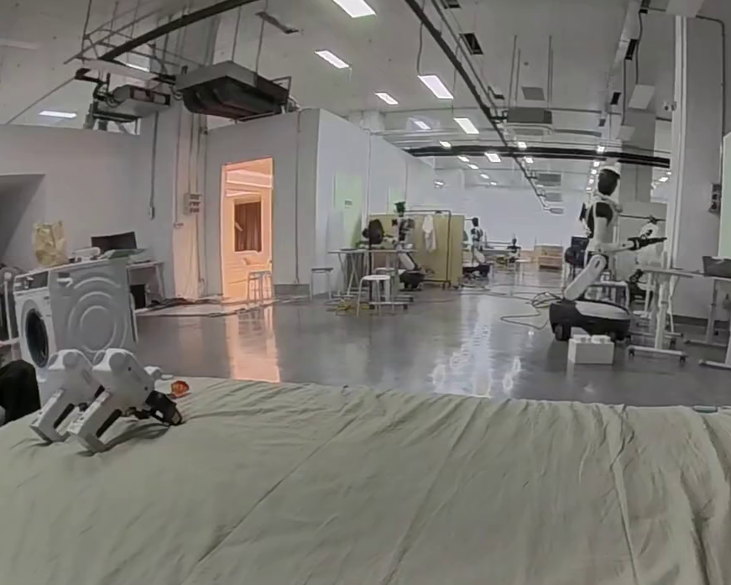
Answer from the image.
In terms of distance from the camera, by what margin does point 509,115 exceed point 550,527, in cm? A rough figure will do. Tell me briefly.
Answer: by 683 centimetres
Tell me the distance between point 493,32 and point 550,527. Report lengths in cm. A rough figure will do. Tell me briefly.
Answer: 805 centimetres
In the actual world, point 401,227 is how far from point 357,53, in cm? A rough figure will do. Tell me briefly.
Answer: Roughly 301 centimetres.
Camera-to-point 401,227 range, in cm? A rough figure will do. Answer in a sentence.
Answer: That's 720 centimetres.
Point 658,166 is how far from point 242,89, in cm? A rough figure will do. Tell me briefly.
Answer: Just about 616 centimetres.
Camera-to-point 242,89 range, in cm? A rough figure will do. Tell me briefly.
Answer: 684 centimetres, roughly.
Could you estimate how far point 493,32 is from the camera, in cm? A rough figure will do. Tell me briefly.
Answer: Depth: 696 centimetres.
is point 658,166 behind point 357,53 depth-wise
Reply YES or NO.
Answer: NO
